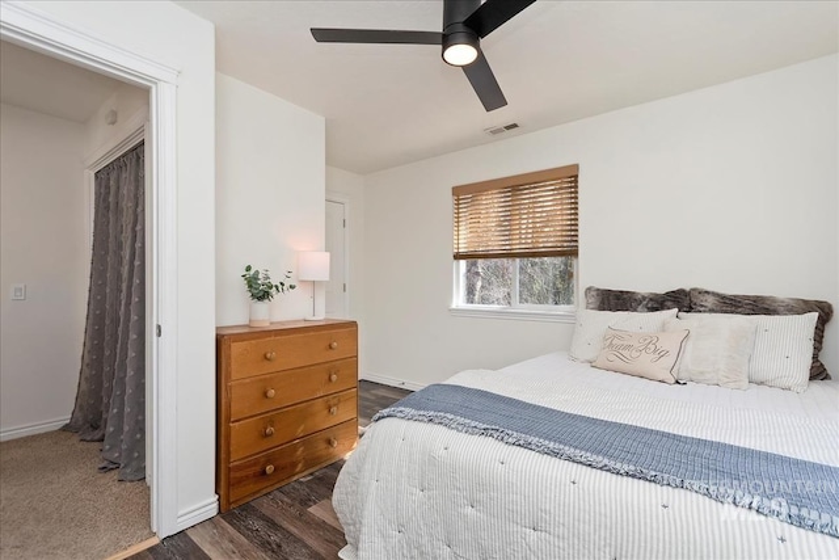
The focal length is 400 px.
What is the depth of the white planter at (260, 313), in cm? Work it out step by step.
Opposite edges: (259, 300), (259, 327)
Real size ≈ 16.2 cm
Size in the image = 327 − 300 = 27 px
Distance from the camera = focal length × real size ÷ size in the image = 400 × 16.2 ÷ 27 = 240.0 cm
